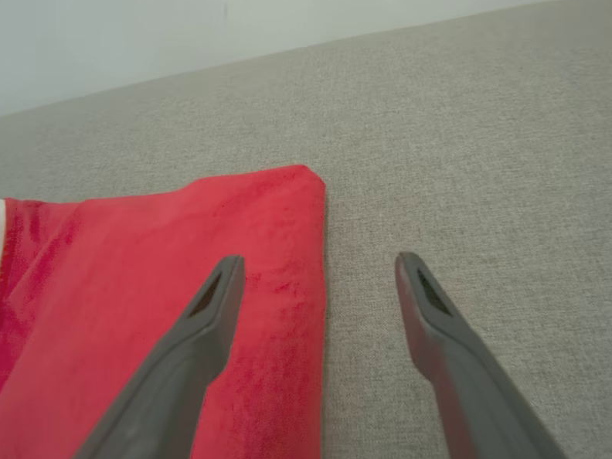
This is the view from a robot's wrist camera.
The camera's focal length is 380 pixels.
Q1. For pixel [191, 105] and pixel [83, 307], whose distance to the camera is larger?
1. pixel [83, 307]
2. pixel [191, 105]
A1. 2

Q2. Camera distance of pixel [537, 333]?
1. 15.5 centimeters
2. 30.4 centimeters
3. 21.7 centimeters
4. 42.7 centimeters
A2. 1

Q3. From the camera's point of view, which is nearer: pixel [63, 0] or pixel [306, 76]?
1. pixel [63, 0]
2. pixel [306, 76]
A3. 2

